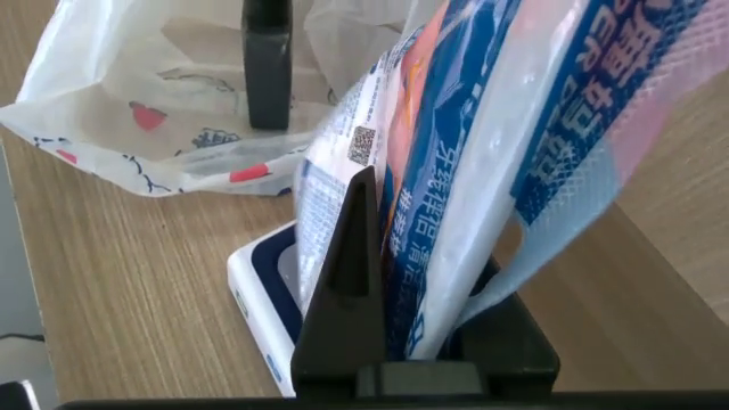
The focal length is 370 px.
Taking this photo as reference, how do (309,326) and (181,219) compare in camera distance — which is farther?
(181,219)

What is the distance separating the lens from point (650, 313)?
33.2 cm

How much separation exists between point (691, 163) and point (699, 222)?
53 mm

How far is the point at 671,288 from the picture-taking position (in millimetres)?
350

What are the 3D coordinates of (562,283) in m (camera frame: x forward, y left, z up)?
(0.328, -0.176, -0.072)

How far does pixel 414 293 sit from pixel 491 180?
29 mm

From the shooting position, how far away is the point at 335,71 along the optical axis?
382 mm

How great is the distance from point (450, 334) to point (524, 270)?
20 mm

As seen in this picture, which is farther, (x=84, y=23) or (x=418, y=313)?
(x=84, y=23)

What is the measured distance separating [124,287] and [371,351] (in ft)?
0.786

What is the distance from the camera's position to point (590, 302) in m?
0.325

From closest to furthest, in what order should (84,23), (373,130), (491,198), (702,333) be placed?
(491,198), (373,130), (84,23), (702,333)

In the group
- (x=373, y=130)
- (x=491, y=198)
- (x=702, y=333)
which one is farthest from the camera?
(x=702, y=333)

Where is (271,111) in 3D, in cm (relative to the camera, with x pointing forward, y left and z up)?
(31.8, 7.9, 7.8)

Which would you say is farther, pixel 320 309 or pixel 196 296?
pixel 196 296

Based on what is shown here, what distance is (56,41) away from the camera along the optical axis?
9.05 inches

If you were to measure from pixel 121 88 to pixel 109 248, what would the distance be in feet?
0.463

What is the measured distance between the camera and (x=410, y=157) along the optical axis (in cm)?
8.3

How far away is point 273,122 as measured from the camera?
329mm

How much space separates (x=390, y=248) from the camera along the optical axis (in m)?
0.085

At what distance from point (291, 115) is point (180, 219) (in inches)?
5.50

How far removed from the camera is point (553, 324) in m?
0.304

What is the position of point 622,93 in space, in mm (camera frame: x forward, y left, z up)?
(58, -41, 17)
